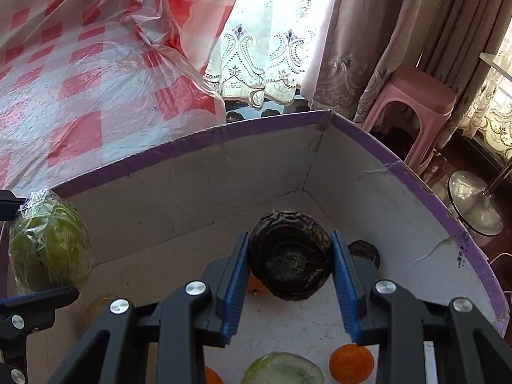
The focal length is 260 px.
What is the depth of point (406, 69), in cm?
95.6
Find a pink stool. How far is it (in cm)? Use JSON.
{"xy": [431, 99], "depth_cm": 85.5}
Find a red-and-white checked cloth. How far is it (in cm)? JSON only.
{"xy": [100, 32], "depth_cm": 32.7}
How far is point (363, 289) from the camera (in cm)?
7.9
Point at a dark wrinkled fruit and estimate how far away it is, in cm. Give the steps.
Location: (289, 248)
Endpoints: (258, 222), (322, 285)
Size in the image = sqrt((322 - 258)^2 + (285 - 222)^2) = 90 px
True size ≈ 3.8 cm
Distance from the camera = focal length * true size / size in the image = 260 * 3.8 / 90 = 11.0 cm
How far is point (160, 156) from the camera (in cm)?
17.5
